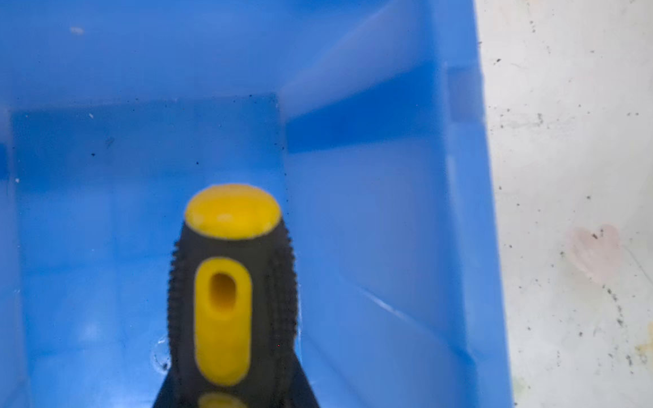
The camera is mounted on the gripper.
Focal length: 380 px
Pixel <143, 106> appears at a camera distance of 16.2 cm.
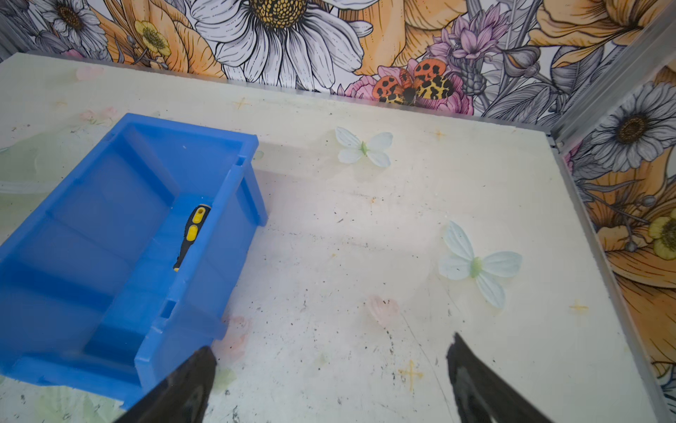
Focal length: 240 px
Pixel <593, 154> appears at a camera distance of 42.9 cm.
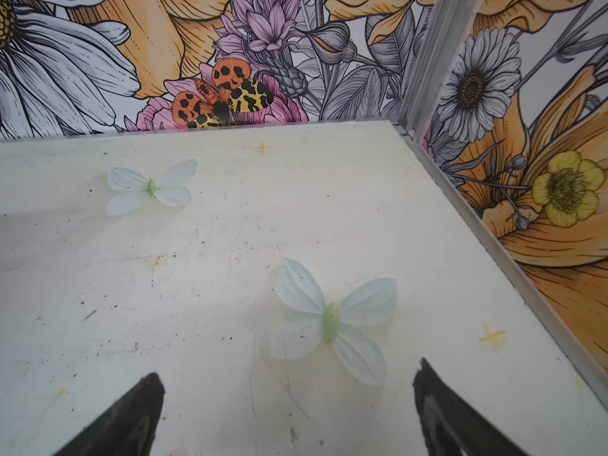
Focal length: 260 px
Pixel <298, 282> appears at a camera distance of 22.0 cm.
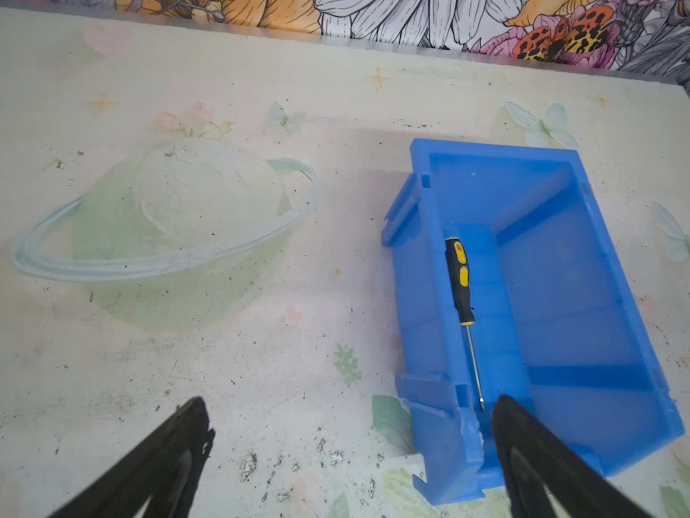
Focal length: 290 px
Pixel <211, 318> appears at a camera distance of 26.7 cm.
